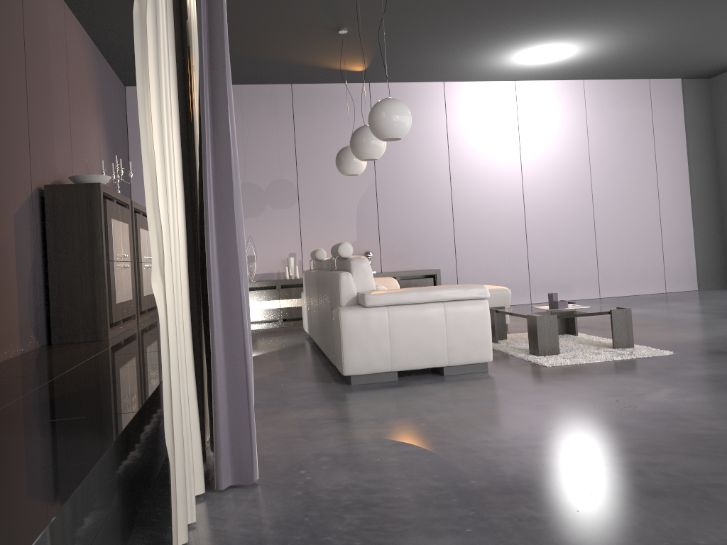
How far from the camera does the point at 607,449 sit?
7.38 feet

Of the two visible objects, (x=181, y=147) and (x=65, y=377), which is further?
(x=65, y=377)

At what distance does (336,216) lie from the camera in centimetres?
796

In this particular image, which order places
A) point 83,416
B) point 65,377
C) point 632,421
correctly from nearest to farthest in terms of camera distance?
point 83,416, point 632,421, point 65,377

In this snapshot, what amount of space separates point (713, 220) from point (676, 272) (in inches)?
38.3

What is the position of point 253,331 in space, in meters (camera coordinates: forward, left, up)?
(7.10, 1.24, -1.02)

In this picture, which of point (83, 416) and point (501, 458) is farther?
point (501, 458)

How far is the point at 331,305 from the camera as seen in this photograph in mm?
3990

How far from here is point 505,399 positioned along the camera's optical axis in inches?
122

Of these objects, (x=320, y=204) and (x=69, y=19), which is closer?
(x=69, y=19)

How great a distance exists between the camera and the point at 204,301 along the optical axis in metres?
2.52

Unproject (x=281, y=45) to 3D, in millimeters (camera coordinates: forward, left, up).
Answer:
(6497, 847, 2030)

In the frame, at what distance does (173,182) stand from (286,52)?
5232 millimetres

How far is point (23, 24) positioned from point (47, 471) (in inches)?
144

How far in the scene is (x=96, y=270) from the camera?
4.28 m

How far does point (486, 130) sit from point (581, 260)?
2192 millimetres

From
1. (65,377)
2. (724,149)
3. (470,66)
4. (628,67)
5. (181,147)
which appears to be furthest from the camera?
(724,149)

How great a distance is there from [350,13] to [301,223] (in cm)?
289

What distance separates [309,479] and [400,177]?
20.5 feet

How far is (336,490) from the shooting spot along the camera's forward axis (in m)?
2.02

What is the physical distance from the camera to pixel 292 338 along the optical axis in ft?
20.3

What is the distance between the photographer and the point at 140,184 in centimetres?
756

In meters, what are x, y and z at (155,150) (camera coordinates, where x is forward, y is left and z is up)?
(1.71, 0.56, 0.25)
